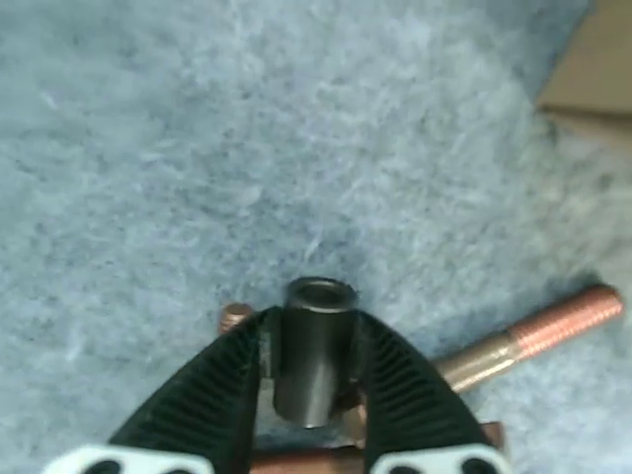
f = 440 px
From the camera, how far is the spot at (475, 354)?
1) 0.11m
2) 0.25m
3) 0.05m
4) 0.02m
1)
How much is the distance from the spot at (167, 350) to the spot at (63, 366)?
1) 0.05m
2) 0.03m
2)
Next, the distance between the spot at (475, 354) and the spot at (192, 420).
1) 0.04m
2) 0.02m
3) 0.07m
4) 0.12m
3)
Identify the one closer to the camera: the spot at (192, 420) or the spot at (230, 273).
1) the spot at (230, 273)
2) the spot at (192, 420)
2)
Tell me the distance between the spot at (230, 273) and the spot at (388, 356).
1) 0.03m
2) 0.04m
2)
depth of the spot at (388, 356)
1) 0.21m
2) 0.10m
3) 0.05m
4) 0.43m
2)
Guess how far the spot at (465, 378) is from the lens.
1) 0.05m
2) 0.03m
3) 0.11m
4) 0.07m
3)
